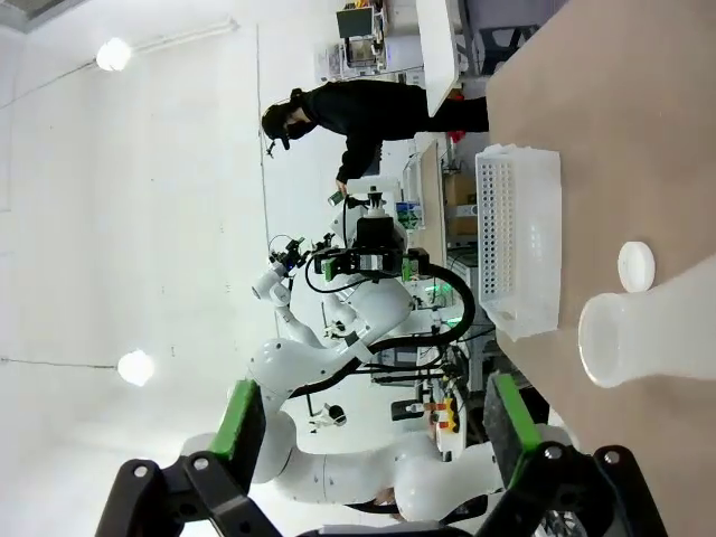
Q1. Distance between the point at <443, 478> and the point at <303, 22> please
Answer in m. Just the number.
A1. 4.365

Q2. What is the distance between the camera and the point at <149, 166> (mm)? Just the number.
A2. 3945

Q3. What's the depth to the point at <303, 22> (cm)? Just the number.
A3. 370.9

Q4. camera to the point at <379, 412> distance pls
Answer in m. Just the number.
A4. 4.077

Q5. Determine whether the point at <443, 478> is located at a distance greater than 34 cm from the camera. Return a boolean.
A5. true

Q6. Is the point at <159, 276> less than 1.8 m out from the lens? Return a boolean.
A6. false

